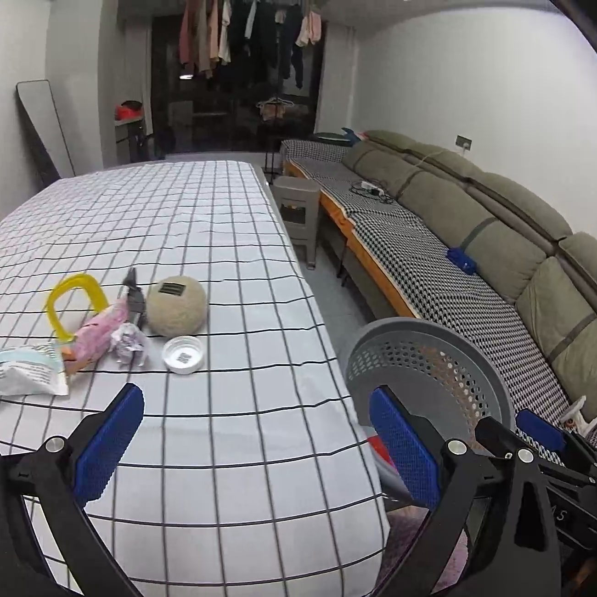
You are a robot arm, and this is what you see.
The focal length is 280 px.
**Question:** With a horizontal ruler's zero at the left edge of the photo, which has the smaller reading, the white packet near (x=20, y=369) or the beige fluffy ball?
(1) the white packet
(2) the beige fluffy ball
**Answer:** 1

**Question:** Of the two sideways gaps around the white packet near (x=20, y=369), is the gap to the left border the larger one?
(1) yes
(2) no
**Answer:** 2

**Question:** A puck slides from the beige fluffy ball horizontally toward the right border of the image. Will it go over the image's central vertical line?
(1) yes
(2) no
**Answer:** 1

